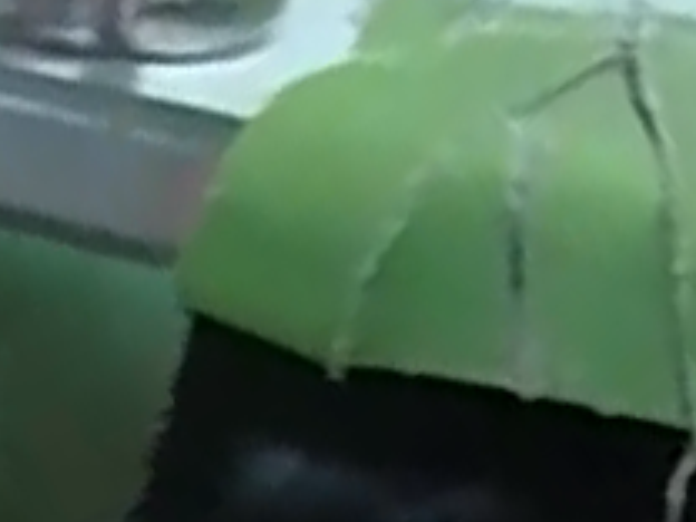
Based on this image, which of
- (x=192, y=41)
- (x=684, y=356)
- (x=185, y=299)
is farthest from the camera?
(x=192, y=41)

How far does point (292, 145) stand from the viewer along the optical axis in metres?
0.382

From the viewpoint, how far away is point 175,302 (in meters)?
0.408

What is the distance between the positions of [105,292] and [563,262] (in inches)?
3.76

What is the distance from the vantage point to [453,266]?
0.385 meters

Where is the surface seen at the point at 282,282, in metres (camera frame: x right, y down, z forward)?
(-0.012, 0.004, 0.384)

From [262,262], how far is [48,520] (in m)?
0.077

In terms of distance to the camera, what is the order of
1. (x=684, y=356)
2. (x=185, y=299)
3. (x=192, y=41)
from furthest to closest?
1. (x=192, y=41)
2. (x=185, y=299)
3. (x=684, y=356)

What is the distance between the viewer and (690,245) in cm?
36.9

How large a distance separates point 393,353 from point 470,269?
22 millimetres

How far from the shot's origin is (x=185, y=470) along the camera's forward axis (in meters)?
0.662

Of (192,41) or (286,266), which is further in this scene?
(192,41)

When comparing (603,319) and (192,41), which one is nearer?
(603,319)

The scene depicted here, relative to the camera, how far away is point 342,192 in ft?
1.239

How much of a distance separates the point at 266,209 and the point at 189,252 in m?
0.022

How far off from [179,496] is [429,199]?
11.80 inches

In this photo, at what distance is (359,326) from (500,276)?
2.8 centimetres

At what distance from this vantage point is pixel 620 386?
0.384m

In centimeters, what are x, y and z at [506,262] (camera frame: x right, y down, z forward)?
(2.9, 0.0, 38.4)

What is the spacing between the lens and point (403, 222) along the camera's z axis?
0.381 m

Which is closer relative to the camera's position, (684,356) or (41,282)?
(684,356)

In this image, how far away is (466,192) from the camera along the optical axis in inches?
15.11

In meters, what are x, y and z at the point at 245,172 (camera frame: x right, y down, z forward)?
(-0.019, -0.017, 0.382)
